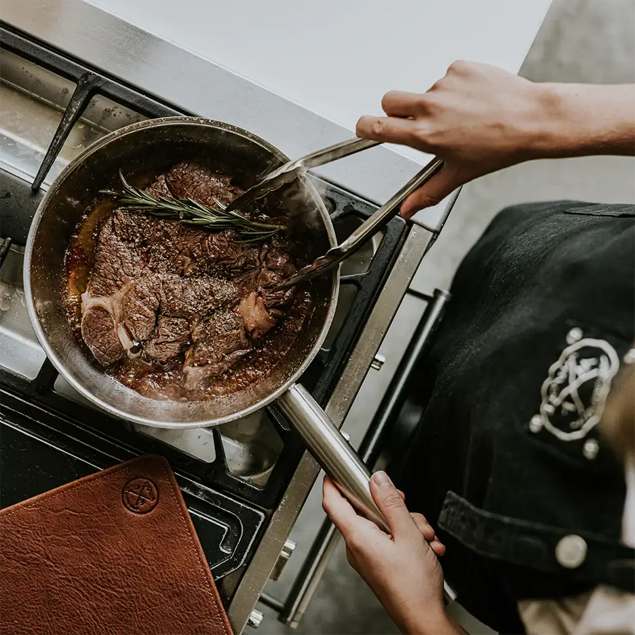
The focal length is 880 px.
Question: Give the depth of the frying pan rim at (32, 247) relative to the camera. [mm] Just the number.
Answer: 744

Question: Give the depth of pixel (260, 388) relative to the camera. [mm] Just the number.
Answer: 804

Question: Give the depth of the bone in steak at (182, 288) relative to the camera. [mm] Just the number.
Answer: 794

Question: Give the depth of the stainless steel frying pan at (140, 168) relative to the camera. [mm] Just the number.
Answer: 798

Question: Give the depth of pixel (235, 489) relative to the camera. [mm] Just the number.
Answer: 818

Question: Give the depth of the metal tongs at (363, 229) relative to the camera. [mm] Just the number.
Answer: 706

